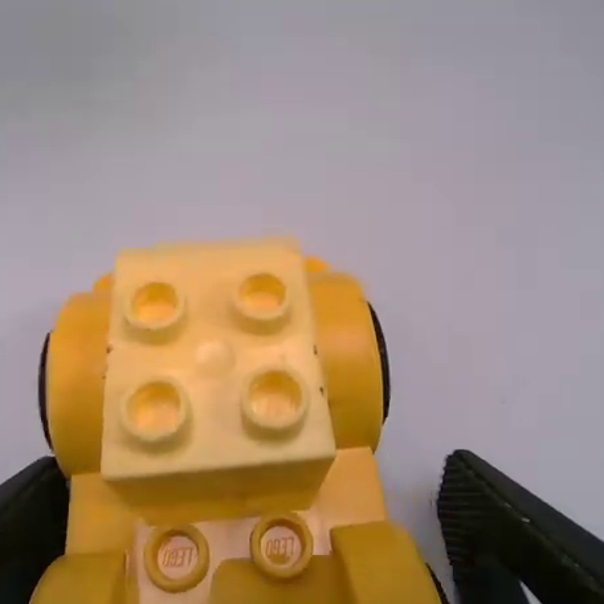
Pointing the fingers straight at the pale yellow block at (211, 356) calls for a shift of 0.6 cm to the left and 3.3 cm up.
